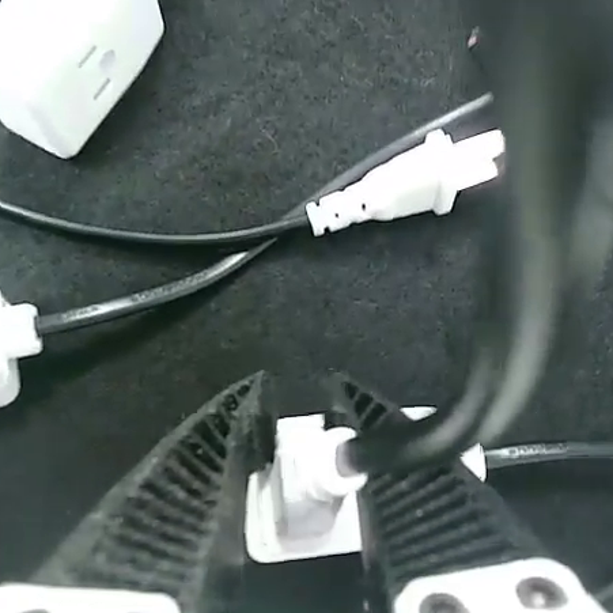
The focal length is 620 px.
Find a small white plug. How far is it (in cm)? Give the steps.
Position in the image: (423, 180)
Opposite edges: (392, 158), (423, 210)
Apparent span = √((423 − 392)² + (210 − 158)²) = 61 px
Physical span ≈ 1.6 cm
Depth = focal length × physical span / apparent span = 620 × 1.6 / 61 = 16.3 cm
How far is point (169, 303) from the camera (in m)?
0.155
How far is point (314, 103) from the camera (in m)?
0.170
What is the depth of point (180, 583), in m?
0.079
